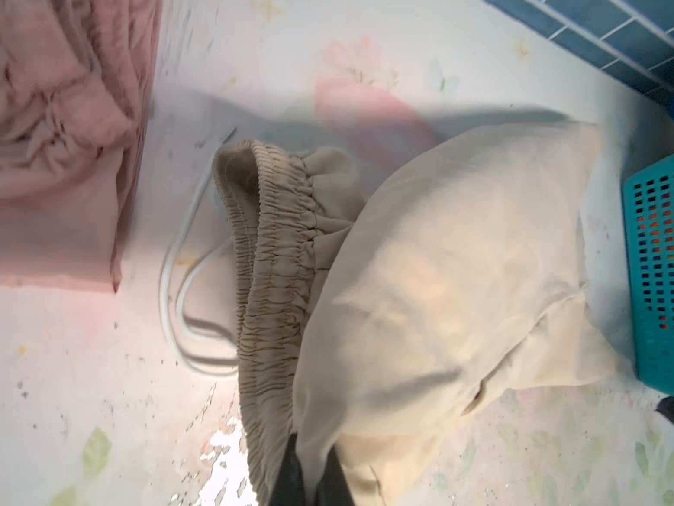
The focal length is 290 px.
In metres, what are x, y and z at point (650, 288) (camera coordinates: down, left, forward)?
(0.048, -0.433, 0.452)

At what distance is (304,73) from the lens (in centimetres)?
27.1

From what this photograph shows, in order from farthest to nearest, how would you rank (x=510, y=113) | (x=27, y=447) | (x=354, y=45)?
1. (x=510, y=113)
2. (x=354, y=45)
3. (x=27, y=447)

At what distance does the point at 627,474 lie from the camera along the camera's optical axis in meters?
0.437

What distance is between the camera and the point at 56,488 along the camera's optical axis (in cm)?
15.8

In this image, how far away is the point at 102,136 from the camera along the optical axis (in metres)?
0.169

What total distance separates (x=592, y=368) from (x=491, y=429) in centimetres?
14.8

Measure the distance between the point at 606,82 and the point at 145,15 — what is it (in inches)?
24.14

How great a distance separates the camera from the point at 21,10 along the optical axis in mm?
144

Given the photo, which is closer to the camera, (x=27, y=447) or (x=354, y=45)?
(x=27, y=447)

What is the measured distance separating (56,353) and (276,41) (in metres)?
0.279

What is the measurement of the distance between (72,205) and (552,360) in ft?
1.455

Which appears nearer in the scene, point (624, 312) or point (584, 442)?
point (584, 442)

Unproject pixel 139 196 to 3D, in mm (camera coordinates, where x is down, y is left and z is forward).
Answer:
(-37, 143, 199)

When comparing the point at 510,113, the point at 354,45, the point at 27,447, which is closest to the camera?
the point at 27,447

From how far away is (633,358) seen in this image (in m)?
0.468

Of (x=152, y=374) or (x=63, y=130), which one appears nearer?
(x=63, y=130)

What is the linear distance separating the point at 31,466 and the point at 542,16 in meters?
0.678

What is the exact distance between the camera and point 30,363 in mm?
160

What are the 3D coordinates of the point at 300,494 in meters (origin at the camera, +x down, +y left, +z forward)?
(0.053, 0.009, 0.064)

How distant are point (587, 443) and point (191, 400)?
0.502 meters

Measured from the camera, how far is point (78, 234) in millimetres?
164

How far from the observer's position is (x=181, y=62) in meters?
0.223
